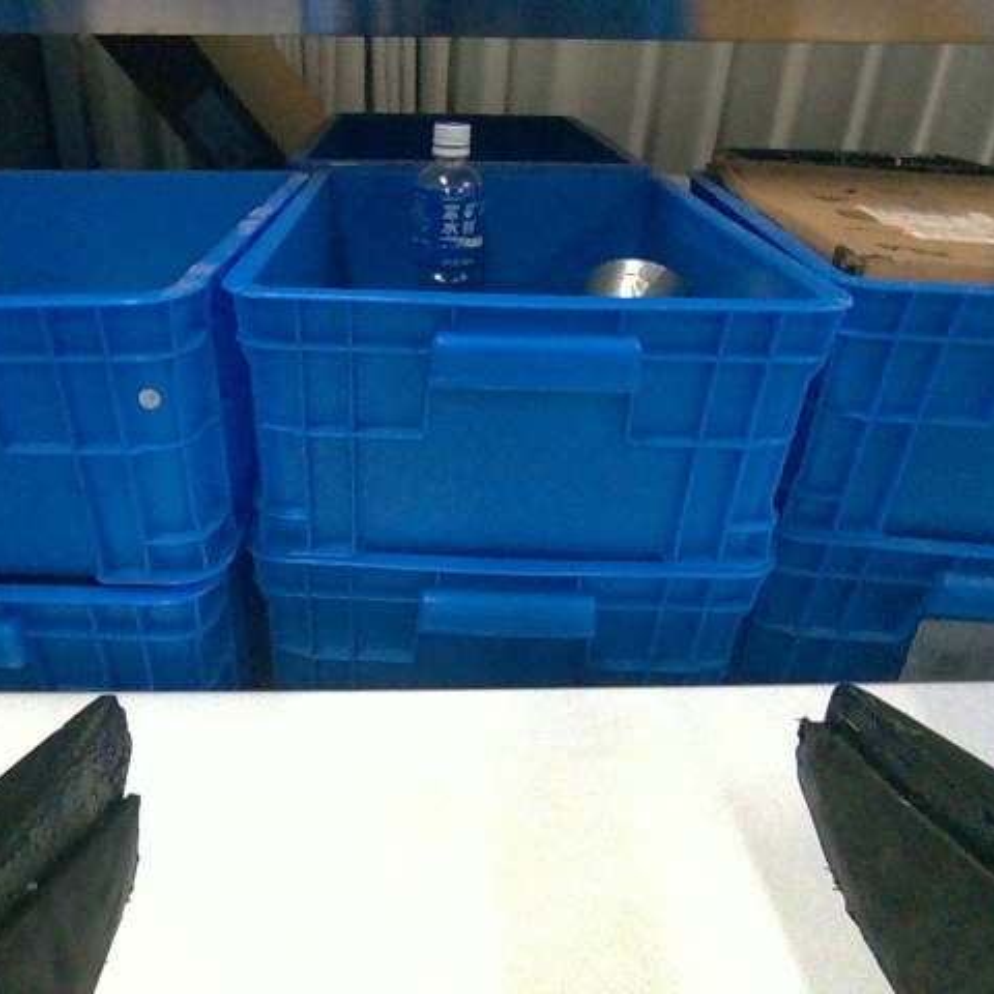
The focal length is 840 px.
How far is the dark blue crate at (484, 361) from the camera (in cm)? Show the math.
Actual span ≈ 29.6 cm
Endpoints: (250, 357), (819, 368)
Span in pixels = √((819 - 250)² + (368 - 357)²) = 569 px
Depth = focal length · actual span / span in pixels = 840 · 29.6 / 569 = 43.7 cm
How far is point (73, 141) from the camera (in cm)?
104.0
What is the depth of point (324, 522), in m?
0.49
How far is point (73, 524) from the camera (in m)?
0.45
